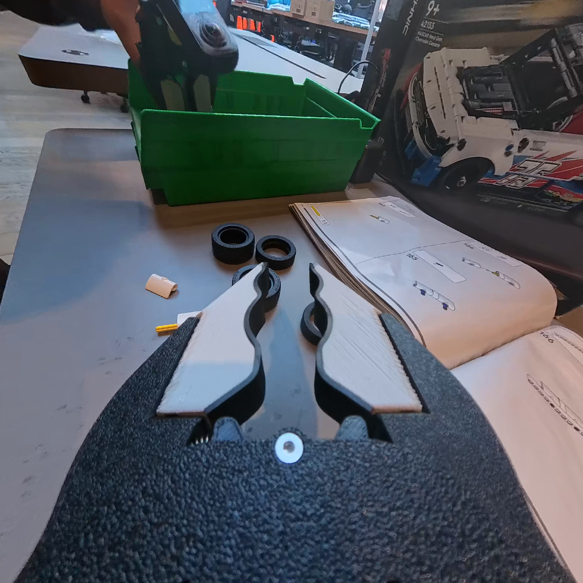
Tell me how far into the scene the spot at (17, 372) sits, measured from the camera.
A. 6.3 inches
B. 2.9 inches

A. 6.3 inches

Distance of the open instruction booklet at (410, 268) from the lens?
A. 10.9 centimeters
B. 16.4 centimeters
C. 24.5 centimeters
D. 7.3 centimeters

C. 24.5 centimeters

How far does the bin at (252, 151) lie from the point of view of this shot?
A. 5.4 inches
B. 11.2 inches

B. 11.2 inches

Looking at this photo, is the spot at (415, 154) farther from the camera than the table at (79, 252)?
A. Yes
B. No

A. Yes

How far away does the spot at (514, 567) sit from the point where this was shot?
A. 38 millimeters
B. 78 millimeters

A. 38 millimeters

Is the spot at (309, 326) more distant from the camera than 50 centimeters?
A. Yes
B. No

B. No

